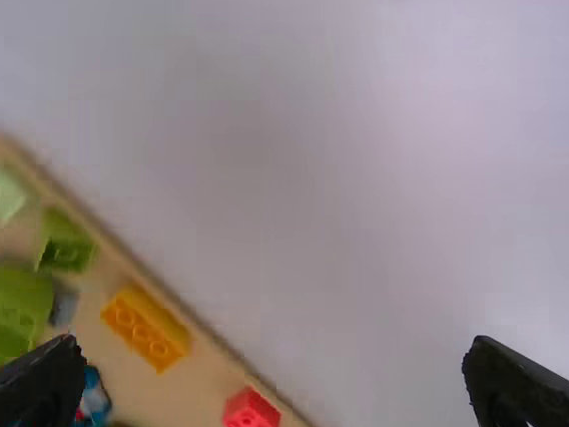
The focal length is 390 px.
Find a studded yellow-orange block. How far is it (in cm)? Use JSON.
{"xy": [147, 328], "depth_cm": 26.7}
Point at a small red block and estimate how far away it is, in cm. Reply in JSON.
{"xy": [252, 417], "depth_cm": 28.3}
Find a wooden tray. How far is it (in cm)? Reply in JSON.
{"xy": [196, 394], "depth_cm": 31.4}
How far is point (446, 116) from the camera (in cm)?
20.6
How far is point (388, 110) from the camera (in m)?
0.210
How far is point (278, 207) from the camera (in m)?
0.243
